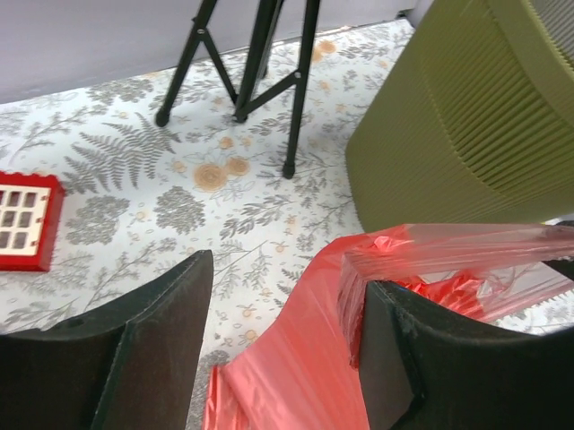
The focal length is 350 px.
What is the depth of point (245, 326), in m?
0.394
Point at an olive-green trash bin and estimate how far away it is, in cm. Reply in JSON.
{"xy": [463, 139], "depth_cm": 29.2}
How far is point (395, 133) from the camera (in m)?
0.386
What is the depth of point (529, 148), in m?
0.249
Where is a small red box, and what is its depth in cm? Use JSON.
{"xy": [30, 197], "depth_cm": 35.6}
